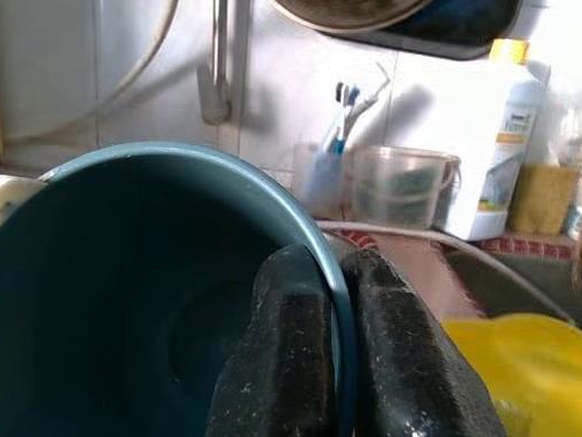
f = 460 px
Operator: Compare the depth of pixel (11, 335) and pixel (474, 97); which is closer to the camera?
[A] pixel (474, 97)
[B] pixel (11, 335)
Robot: B
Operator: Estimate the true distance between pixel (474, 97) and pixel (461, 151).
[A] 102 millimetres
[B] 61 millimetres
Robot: B
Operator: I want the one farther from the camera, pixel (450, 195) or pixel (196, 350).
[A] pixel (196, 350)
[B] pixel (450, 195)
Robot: B
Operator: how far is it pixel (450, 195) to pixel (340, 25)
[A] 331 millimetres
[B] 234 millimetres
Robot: B
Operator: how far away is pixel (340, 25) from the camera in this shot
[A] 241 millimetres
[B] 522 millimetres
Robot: B
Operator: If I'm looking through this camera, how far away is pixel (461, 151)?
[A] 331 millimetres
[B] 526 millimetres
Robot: B
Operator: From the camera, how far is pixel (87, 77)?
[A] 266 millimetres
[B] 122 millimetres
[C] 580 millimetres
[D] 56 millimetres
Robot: C
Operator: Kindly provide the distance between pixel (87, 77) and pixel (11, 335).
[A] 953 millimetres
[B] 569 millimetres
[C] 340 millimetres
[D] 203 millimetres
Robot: B
